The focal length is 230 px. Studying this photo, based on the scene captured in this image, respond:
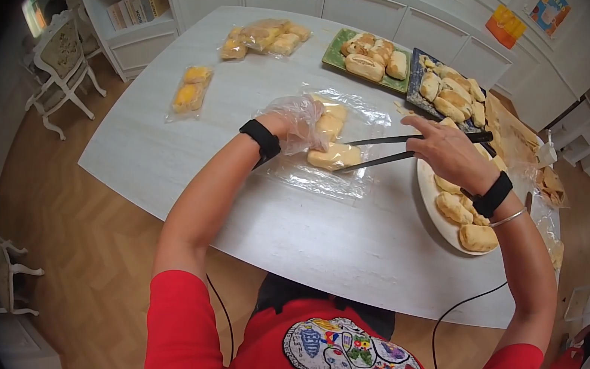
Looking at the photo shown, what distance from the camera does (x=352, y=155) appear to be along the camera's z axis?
40.0 centimetres

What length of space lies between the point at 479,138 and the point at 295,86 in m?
0.398

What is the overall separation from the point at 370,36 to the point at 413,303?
0.702 meters

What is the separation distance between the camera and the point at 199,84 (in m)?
0.475

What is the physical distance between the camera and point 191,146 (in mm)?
436

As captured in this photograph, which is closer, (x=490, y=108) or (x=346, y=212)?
(x=346, y=212)

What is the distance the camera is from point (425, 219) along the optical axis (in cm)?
40.3

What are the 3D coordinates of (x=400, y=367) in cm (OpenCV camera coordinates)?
(12.2, 21.9, 18.7)

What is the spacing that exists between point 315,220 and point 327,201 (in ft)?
0.134

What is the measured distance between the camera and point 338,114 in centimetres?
44.8

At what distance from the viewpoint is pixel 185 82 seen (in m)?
0.475

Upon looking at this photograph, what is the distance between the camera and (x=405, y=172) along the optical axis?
435mm

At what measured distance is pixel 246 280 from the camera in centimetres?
99.7

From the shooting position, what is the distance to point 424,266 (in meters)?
0.369

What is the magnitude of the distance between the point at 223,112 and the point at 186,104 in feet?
0.311

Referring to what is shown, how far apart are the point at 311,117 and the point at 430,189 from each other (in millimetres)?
280

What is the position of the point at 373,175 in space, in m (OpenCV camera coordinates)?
(0.152, -0.018, 0.428)

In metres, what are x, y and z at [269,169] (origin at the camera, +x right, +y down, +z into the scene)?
(-0.046, -0.027, 0.418)

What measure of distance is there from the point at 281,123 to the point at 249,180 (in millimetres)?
138
